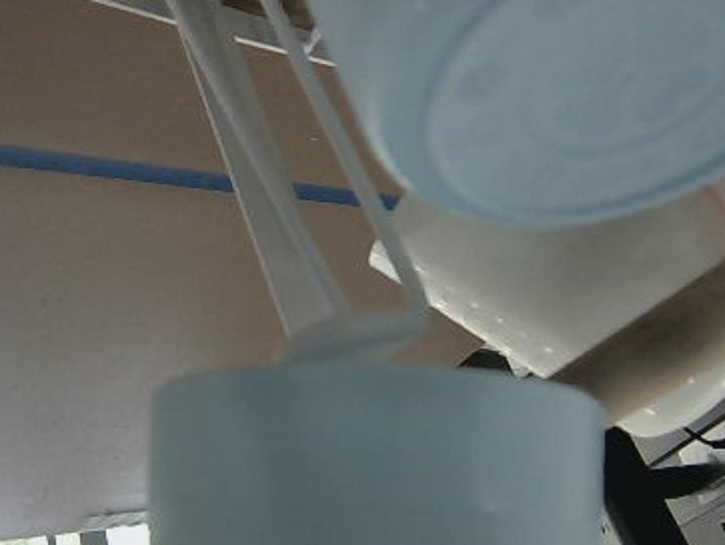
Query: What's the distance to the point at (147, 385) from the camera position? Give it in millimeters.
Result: 498 mm
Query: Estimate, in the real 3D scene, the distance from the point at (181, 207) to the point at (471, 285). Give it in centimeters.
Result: 17.9 cm
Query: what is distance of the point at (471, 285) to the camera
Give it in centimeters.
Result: 22.3 cm
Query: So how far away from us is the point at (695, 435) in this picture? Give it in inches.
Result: 25.9 in
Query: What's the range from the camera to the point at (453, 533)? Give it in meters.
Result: 0.100 m
